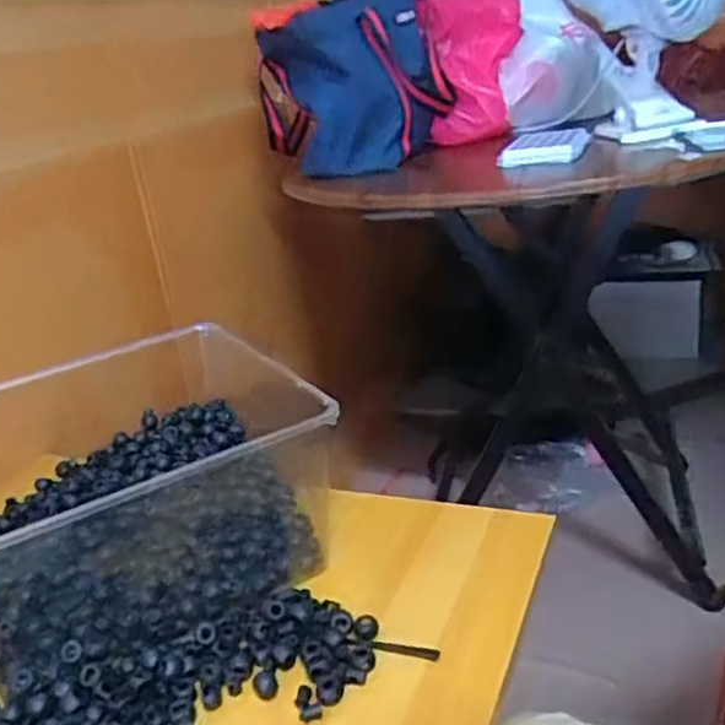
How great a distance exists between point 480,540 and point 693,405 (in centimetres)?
131.2

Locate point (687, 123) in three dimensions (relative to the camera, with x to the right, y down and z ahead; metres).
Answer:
(0.397, -0.292, 0.935)

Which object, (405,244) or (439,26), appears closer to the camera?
(439,26)

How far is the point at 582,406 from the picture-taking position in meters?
1.63

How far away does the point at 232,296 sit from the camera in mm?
1705

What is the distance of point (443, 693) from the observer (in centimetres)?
50.9

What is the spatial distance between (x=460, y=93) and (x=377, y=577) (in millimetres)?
735

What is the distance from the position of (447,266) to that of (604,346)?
42.1 centimetres

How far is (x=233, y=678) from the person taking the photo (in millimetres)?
523

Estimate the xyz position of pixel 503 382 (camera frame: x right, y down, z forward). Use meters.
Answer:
(0.335, 0.046, 1.828)

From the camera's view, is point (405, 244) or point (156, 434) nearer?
point (156, 434)

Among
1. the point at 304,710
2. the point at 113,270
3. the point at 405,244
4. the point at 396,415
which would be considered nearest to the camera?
the point at 304,710

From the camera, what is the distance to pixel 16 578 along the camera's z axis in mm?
615

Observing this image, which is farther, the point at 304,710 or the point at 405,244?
the point at 405,244

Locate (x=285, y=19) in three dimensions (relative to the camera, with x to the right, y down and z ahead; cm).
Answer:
(-9.6, -42.5, 93.9)

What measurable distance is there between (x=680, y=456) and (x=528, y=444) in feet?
1.10

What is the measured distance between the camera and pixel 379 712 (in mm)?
500

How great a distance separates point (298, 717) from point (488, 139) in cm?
86.3

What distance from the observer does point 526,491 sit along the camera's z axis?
1513 mm

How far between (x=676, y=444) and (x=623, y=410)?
130mm

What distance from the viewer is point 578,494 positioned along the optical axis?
1542 millimetres

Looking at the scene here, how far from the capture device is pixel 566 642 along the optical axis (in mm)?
1158

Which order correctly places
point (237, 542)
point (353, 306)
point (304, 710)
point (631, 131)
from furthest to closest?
1. point (353, 306)
2. point (631, 131)
3. point (237, 542)
4. point (304, 710)
